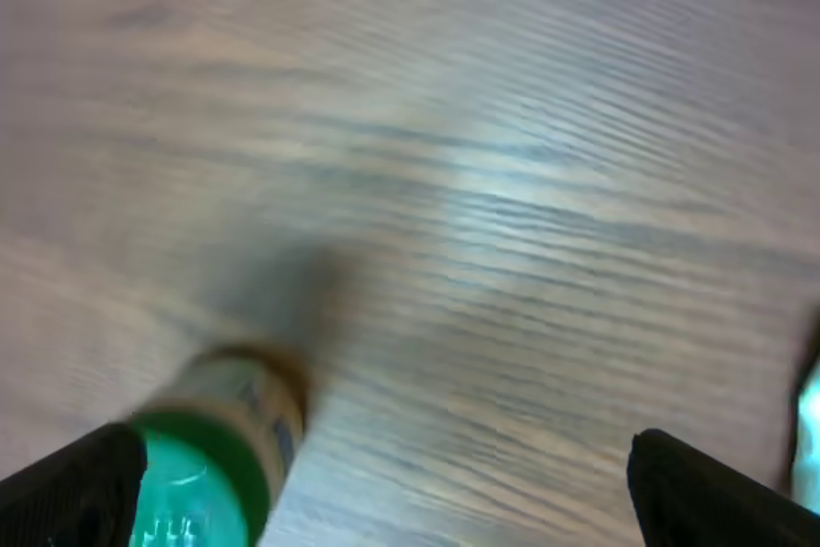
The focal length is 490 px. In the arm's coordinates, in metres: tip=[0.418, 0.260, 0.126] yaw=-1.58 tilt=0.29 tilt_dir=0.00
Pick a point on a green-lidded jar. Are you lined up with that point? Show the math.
Green-lidded jar: at (219, 424)
Spot straight below the gripper: (396, 309)
Offset right in the image ≈ -0.058 m
Offset up in the image ≈ -0.025 m
Image right, in the arm's axes = (cos(yaw), sin(yaw)) = (cos(-1.58), sin(-1.58)) = (-0.009, -1.000)
Image up, in the arm's axes = (-sin(yaw), cos(yaw)) = (1.000, -0.009)
Move = offset right * image right + offset up * image up = -0.058 * (-0.009, -1.000) + (-0.025) * (1.000, -0.009) = (-0.024, 0.058) m
Target = tip + move = (0.418, 0.260) + (-0.024, 0.058) = (0.394, 0.318) m
Distance to move = sqrt((-0.024)^2 + 0.058^2) = 0.063 m
Lined up (within 0.02 m)? 0.063 >= 0.02, so no
